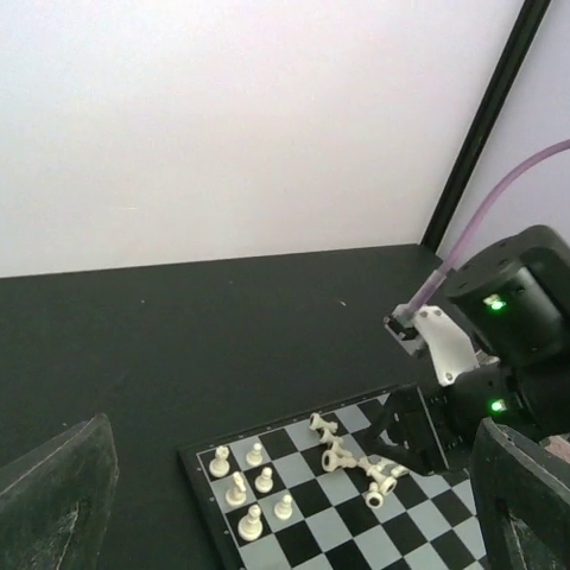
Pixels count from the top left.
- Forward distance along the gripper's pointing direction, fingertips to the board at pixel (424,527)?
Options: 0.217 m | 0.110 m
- 0.217 m
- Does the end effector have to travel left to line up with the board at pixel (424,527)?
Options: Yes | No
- No
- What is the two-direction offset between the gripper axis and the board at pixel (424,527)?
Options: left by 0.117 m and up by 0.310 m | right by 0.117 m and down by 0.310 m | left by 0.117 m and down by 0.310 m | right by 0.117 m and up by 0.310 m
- right by 0.117 m and down by 0.310 m
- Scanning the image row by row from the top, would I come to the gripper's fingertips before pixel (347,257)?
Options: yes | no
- no
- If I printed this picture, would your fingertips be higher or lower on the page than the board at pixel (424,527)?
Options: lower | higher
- higher
